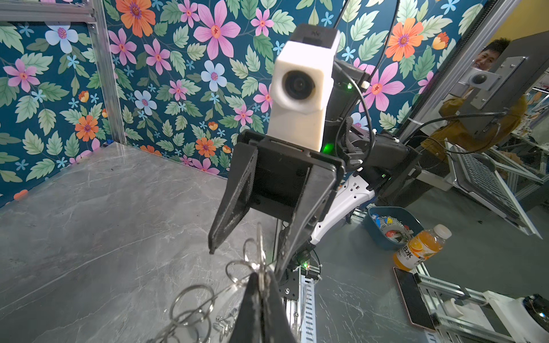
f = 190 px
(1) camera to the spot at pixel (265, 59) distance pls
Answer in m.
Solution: 0.582 m
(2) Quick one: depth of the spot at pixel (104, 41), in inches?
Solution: 24.2 in
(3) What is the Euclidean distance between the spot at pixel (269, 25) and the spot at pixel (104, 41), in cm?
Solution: 53.7 cm
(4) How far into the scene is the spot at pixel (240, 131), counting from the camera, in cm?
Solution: 73.2 cm
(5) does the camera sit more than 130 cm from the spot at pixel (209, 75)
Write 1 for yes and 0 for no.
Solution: 0
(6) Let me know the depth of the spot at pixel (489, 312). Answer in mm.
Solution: 646 mm
